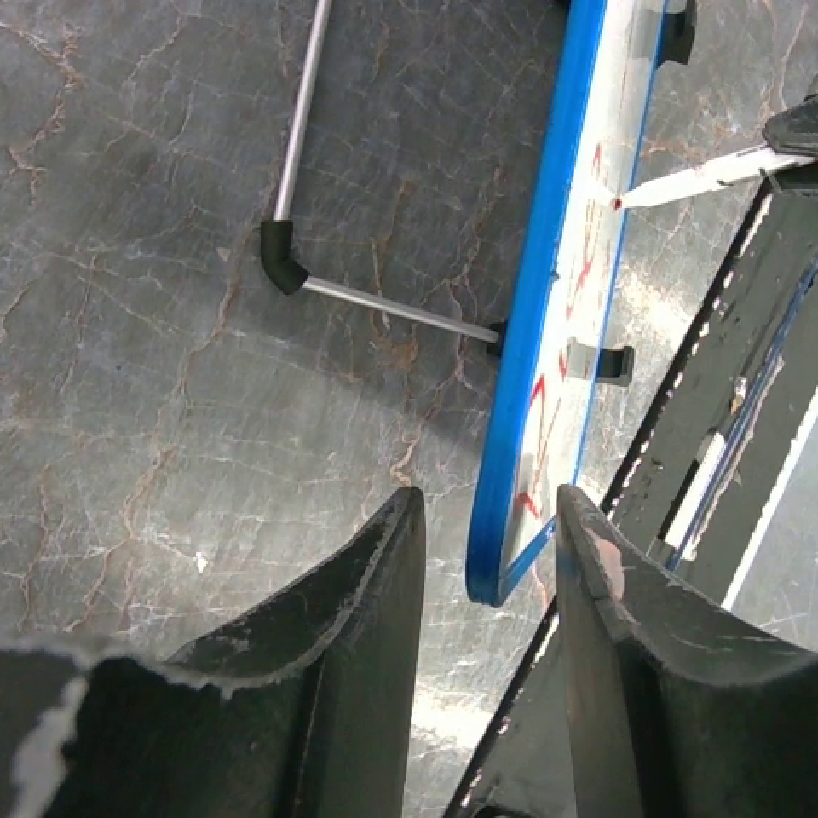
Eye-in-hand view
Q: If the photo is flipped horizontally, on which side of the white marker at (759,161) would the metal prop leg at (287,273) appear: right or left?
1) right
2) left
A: 1
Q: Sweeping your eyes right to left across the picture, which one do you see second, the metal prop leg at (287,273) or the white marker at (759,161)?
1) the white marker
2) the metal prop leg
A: 2
